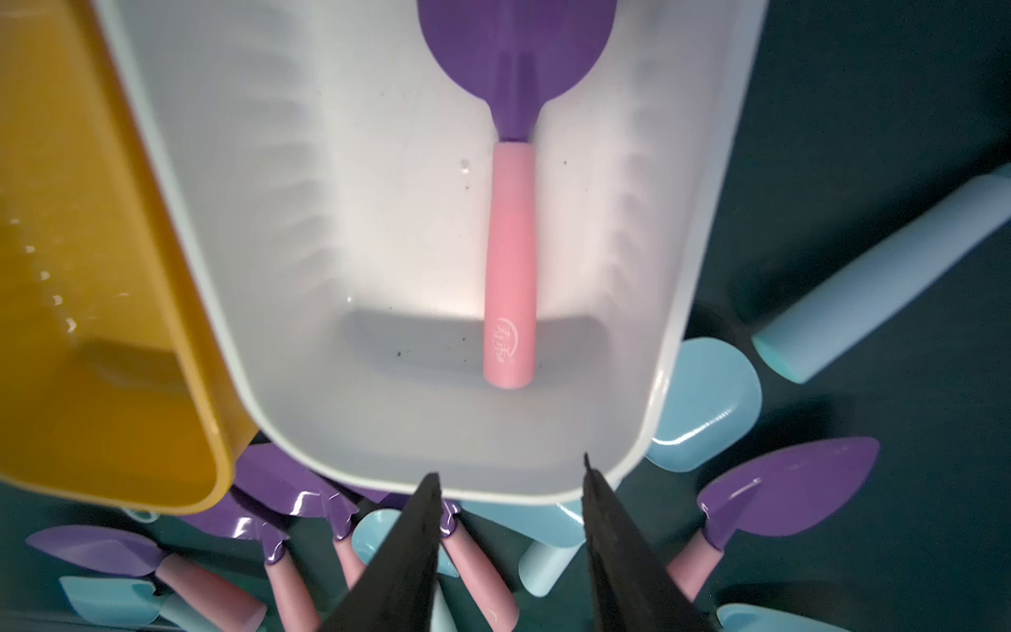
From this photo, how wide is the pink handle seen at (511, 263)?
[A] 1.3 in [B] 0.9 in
B
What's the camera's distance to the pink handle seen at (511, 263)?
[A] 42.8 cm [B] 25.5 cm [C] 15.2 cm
C
